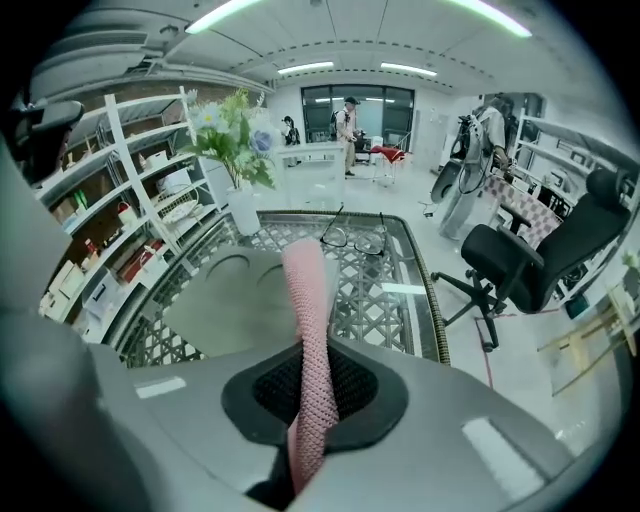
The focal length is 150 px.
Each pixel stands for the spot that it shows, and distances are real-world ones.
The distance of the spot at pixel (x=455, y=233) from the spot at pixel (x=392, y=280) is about 5.4 feet.
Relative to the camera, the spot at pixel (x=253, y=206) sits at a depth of 1.3 feet.
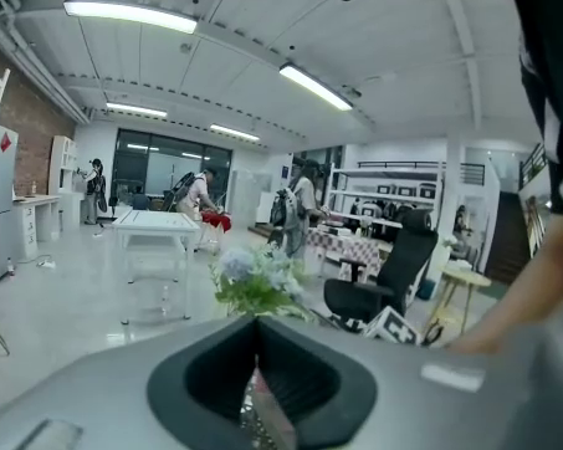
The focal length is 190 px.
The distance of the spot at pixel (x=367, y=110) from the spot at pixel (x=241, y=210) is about 13.4 feet.
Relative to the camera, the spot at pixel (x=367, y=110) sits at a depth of 9.5 feet.
